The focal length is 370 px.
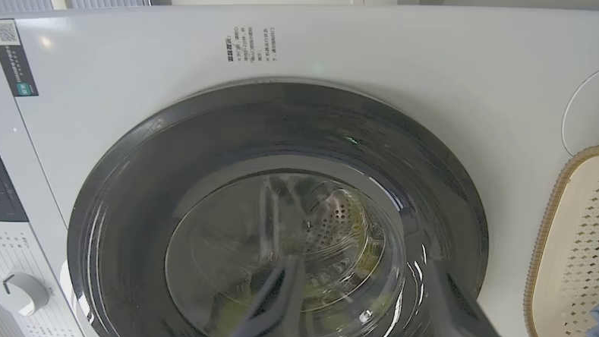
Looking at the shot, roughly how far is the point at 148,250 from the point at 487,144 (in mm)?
388

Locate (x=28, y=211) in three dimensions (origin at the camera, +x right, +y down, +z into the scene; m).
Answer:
(-0.282, 0.046, 0.425)

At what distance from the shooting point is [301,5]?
0.35 metres

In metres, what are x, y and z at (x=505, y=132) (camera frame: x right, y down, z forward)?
(0.224, -0.040, 0.386)

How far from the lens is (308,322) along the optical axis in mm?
522

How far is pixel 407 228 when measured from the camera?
16.37 inches

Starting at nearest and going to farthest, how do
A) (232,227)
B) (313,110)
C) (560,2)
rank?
(313,110) < (232,227) < (560,2)

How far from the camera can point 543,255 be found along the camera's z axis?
42.2 centimetres

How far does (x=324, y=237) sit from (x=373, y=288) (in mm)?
102

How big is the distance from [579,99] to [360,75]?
0.795ft

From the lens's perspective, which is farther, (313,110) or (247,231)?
(247,231)

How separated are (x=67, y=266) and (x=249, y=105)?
0.853ft

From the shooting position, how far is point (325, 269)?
51.2 cm

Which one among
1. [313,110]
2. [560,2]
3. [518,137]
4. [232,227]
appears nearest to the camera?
[313,110]

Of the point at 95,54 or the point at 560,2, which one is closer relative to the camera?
the point at 95,54

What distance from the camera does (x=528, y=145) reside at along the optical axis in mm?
392

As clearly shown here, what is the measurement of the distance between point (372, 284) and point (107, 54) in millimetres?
397

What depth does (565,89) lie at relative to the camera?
368 mm

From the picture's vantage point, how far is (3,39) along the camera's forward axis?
36.1cm

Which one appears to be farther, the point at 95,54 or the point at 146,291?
the point at 146,291

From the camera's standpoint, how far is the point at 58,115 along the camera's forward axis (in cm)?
38.4

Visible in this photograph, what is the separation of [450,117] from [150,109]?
0.29 m

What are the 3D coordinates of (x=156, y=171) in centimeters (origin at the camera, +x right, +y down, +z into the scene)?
(-13.2, 0.4, 37.1)
